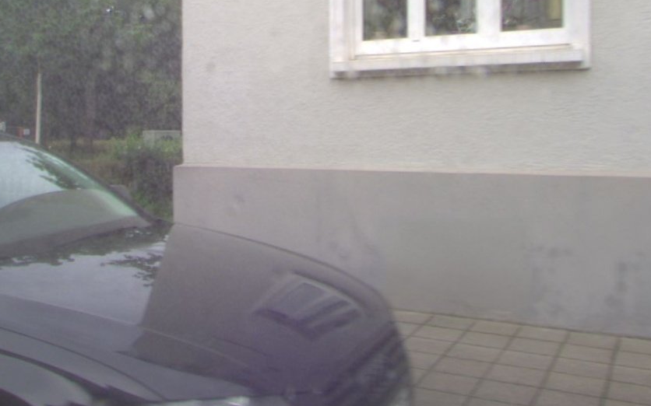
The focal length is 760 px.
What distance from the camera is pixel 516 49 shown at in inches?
227

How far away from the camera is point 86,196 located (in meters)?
3.69

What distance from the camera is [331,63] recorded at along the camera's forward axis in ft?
19.8

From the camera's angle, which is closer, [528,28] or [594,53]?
[594,53]

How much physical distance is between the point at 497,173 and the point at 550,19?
3.83 feet

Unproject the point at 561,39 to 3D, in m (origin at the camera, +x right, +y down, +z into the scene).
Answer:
(1.64, -1.12, 5.61)

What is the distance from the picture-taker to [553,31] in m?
5.99

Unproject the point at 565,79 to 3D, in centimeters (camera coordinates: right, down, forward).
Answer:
(161, -82, 544)

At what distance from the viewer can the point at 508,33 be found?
237 inches

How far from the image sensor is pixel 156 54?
3703cm

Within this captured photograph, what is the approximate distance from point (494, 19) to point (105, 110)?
3822 cm

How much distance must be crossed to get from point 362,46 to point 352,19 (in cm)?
23

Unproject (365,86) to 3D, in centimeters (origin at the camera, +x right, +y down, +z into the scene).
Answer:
(30, -87, 595)

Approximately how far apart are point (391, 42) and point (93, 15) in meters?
8.69

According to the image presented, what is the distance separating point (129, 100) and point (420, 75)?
38.7 meters

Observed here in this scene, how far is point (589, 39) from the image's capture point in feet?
17.5

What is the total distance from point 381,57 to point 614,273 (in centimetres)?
222

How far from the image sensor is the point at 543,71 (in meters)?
5.48

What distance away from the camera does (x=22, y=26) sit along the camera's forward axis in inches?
547
